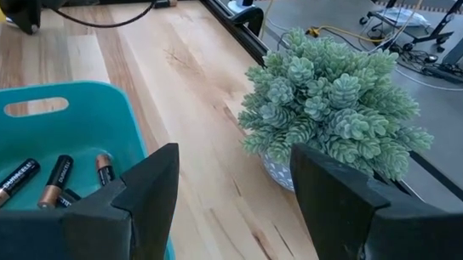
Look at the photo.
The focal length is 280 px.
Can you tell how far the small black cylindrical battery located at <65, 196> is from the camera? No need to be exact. roughly 23 cm
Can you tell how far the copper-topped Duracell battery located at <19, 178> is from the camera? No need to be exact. roughly 23 cm
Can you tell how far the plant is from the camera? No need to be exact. roughly 20 cm
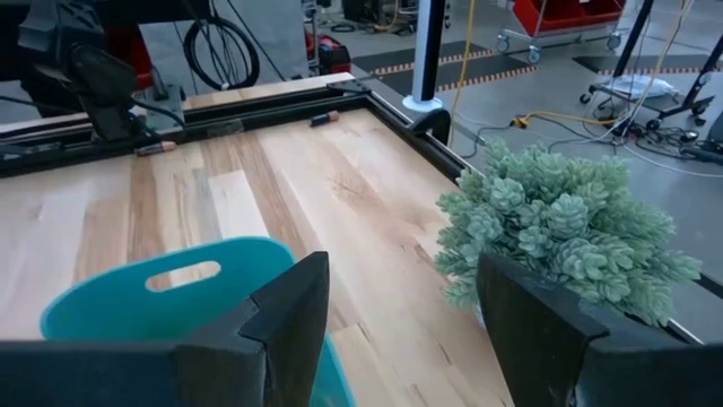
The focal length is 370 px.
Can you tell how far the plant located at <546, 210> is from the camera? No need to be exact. roughly 22 cm
